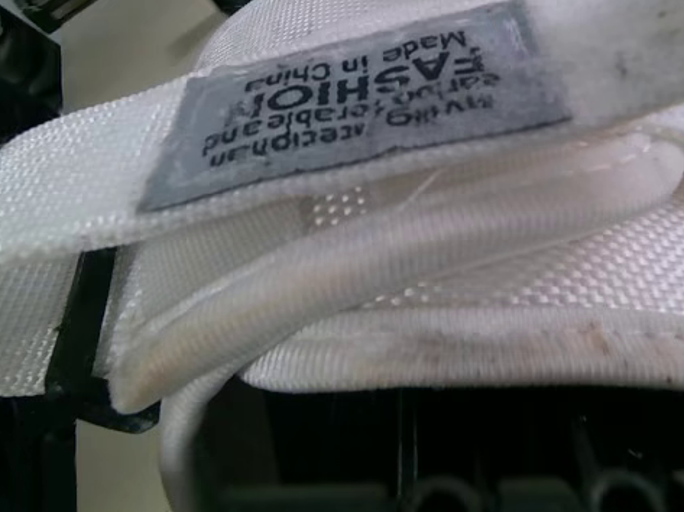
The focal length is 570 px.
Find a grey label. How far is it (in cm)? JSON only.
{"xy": [457, 77], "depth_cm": 6.0}
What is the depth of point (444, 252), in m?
0.056
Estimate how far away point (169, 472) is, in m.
0.066
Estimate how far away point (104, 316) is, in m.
0.074
